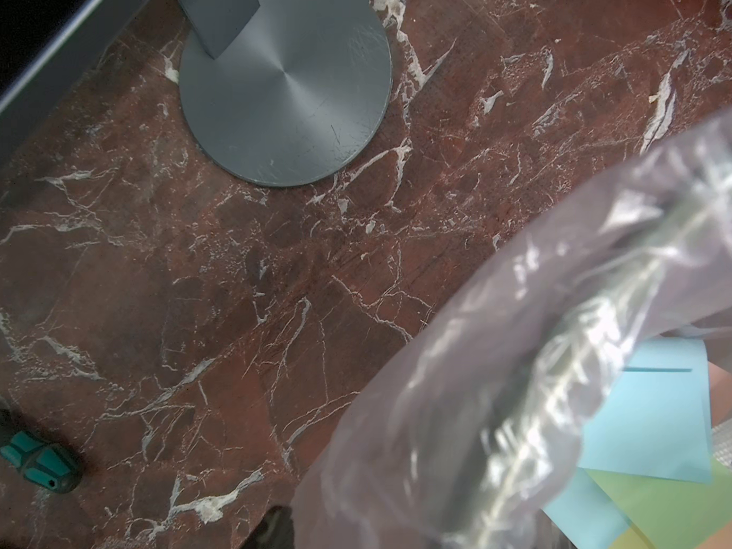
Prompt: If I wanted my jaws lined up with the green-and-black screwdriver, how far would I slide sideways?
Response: left by 29.6 cm

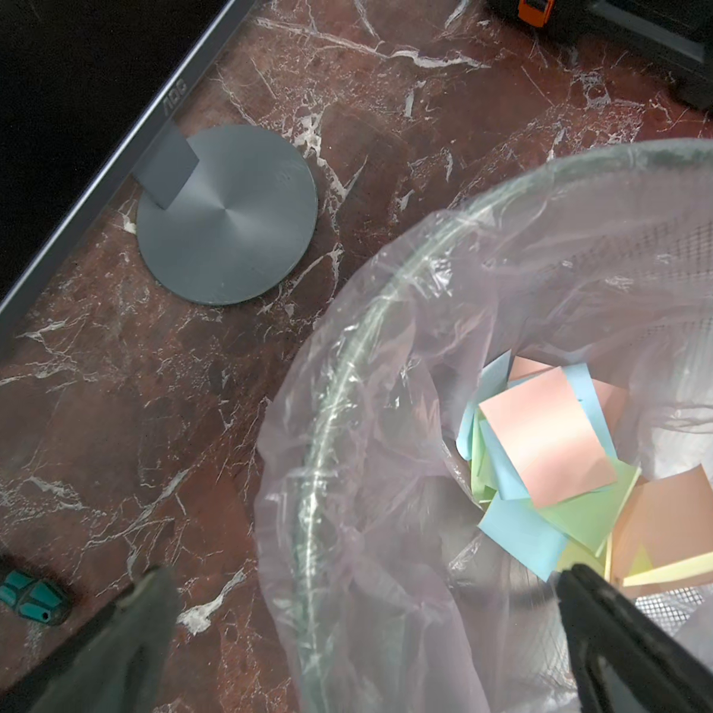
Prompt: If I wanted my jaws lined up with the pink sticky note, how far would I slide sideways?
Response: right by 11.9 cm

